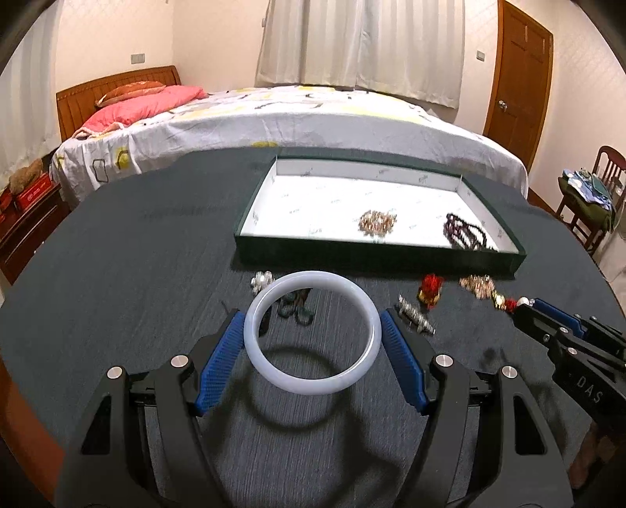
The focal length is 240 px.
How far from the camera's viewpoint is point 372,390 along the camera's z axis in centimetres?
14.2

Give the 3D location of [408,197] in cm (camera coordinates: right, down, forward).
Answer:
(14.6, -8.5, 34.5)

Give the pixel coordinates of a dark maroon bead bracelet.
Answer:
(466,231)

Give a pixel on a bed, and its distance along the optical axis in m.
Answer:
(297, 117), 0.561 m

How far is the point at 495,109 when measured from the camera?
1.447 metres

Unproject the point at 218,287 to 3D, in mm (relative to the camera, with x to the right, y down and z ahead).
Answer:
(-86, 32, 205)

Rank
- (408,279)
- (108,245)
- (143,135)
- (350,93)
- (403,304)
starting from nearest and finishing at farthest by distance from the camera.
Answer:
1. (403,304)
2. (408,279)
3. (108,245)
4. (143,135)
5. (350,93)

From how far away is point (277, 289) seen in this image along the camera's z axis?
5.02 inches

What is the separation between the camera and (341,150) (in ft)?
1.809

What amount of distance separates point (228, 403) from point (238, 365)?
0.030 m

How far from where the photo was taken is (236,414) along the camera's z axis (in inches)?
4.95

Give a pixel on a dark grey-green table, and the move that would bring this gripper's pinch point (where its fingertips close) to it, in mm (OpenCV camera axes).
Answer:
(117, 281), offset (-213, -3, 68)

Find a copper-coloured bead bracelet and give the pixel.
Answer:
(378,222)

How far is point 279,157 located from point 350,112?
1.089 ft

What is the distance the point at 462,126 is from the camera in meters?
1.660

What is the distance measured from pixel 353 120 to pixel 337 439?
63.5 centimetres

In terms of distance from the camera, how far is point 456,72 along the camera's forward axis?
4.259ft

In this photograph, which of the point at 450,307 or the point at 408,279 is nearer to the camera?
the point at 450,307

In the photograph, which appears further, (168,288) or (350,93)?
(350,93)

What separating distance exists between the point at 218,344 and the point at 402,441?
131mm

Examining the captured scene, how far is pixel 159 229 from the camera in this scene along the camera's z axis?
0.267 meters

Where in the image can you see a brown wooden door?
(517,74)
